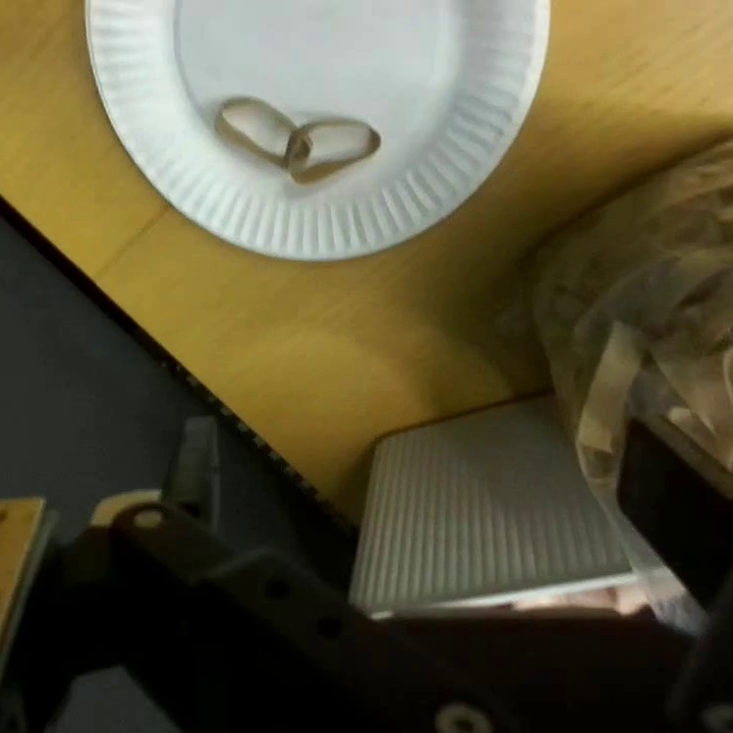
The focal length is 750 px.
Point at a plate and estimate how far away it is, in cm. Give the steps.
Pixel: (317, 52)
Endpoints: (115, 130), (518, 130)
Span in pixels = 518 - 115 = 403 px
Physical span ~ 21.2 cm
Distance from the camera = focal length * physical span / span in pixels = 750 * 21.2 / 403 = 39.5 cm
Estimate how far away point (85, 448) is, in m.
0.46
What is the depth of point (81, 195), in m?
0.45
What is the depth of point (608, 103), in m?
0.36
